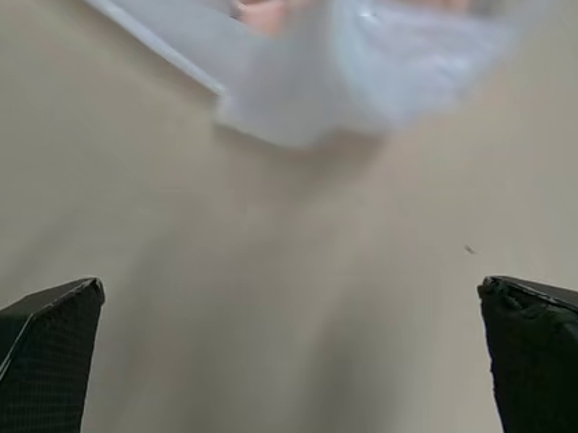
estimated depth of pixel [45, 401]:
6.9 cm
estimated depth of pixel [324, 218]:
20.4 cm
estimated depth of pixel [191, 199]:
19.5 cm
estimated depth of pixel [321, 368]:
15.9 cm
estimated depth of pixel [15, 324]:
6.7 cm
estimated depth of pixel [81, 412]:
8.4 cm
